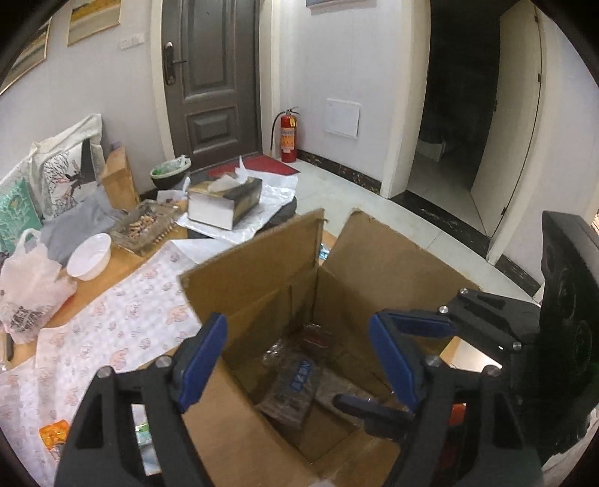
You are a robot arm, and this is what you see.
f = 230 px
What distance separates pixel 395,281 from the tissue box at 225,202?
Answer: That's roughly 12.0 inches.
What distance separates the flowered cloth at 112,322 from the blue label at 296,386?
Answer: That's roughly 13.1 inches.
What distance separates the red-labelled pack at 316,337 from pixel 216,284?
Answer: That's roughly 6.7 inches.
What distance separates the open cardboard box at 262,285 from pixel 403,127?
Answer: That's roughly 57.6 inches.
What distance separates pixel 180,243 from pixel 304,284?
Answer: That's roughly 10.8 inches.
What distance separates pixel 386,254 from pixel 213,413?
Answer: That's roughly 7.9 inches.
